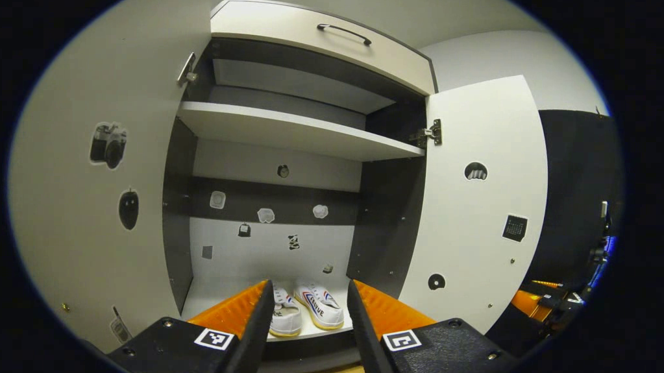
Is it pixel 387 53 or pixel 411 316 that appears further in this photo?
pixel 387 53

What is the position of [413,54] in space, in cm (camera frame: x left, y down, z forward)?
(-21.9, -38.3, 40.4)

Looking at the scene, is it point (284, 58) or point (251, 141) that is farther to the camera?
point (251, 141)

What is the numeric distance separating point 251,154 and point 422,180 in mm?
412

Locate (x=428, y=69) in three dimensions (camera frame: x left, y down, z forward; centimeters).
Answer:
(-26.1, -34.9, 42.2)

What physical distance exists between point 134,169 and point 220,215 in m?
0.369

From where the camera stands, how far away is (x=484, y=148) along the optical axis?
292 mm

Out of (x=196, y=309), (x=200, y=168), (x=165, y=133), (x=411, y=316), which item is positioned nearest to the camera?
(x=411, y=316)

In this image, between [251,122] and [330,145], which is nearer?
[251,122]

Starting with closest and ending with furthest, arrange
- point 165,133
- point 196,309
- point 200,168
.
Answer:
point 165,133
point 196,309
point 200,168

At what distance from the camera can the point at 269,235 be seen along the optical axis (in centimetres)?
52.0

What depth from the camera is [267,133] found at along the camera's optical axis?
373mm

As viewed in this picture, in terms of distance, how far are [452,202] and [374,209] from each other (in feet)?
0.798

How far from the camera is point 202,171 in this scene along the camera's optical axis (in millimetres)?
439

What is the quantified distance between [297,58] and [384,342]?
450mm

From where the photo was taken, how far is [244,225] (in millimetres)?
493

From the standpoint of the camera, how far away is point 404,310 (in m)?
0.100

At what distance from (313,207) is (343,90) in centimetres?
36.5

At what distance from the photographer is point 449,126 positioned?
0.358 metres

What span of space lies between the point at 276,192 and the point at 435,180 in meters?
0.386

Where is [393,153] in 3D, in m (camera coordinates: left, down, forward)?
(-0.137, -0.084, 0.446)

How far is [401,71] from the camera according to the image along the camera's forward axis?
375 mm

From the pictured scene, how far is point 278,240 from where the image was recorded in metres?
0.530
